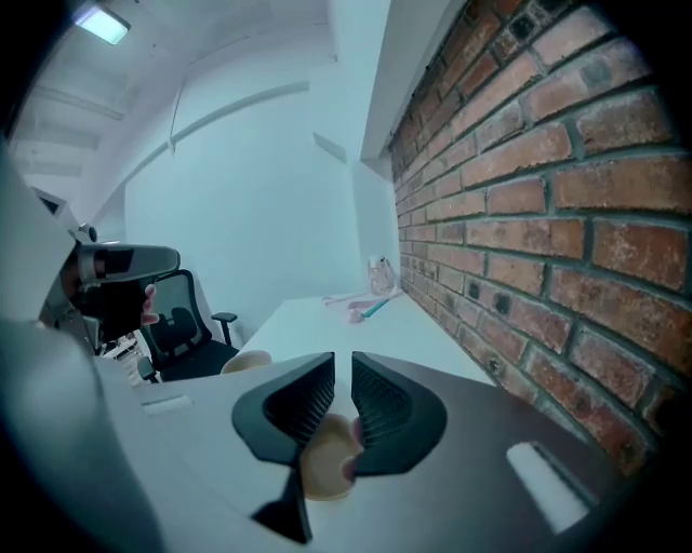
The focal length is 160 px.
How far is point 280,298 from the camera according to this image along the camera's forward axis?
1.00 meters

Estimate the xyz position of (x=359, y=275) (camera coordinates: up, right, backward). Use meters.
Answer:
(-0.016, 0.084, -0.923)

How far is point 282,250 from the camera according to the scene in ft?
3.08

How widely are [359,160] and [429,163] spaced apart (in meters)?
0.45

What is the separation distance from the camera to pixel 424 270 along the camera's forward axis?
0.53m

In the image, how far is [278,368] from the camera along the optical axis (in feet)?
0.26

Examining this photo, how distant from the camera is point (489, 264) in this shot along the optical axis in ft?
0.79

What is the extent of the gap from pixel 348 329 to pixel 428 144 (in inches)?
23.71

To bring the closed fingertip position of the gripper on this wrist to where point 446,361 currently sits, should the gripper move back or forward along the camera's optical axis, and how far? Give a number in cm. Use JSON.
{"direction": "forward", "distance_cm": 19.4}

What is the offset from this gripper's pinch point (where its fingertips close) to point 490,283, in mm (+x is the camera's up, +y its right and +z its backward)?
(34, 275, -135)

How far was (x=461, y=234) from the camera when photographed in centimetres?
31.6

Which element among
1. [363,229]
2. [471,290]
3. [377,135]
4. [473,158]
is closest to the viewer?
[473,158]

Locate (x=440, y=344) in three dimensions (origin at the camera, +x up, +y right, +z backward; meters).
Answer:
(-0.180, 0.243, -0.359)

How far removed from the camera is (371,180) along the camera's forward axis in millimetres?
735

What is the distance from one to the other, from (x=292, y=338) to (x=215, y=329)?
1114mm

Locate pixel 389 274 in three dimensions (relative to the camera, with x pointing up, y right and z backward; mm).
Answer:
(-8, 203, -720)

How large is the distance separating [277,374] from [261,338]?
1.654 ft

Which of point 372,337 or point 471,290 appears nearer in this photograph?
point 471,290

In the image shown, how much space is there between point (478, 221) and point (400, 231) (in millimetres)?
485

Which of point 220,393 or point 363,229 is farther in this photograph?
point 363,229

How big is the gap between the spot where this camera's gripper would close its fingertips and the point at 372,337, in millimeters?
368

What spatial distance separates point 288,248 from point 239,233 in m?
0.36

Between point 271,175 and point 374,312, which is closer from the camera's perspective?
point 374,312

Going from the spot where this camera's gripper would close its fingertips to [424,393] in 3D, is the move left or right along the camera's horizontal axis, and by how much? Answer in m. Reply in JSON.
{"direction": "right", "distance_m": 0.041}

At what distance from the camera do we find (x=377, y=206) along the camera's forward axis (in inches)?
29.87

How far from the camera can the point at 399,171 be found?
2.030 feet

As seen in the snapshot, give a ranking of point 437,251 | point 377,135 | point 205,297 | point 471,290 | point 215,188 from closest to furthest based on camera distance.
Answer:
point 471,290
point 437,251
point 377,135
point 215,188
point 205,297
